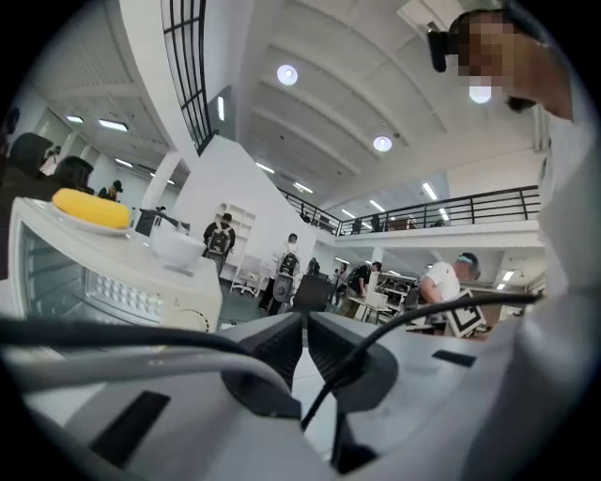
Between pixel (228, 256) and pixel (280, 212), the one more in the foreground is pixel (228, 256).
distance from pixel (266, 305) to pixel (321, 257) is roughly 3.24 m
Pixel (346, 324) appears at a camera distance of 0.08 m.
The image puts pixel (253, 333) at a depth of 0.06 m.
Depth-wise, of pixel (266, 305) and pixel (276, 203), the nearer is pixel (266, 305).
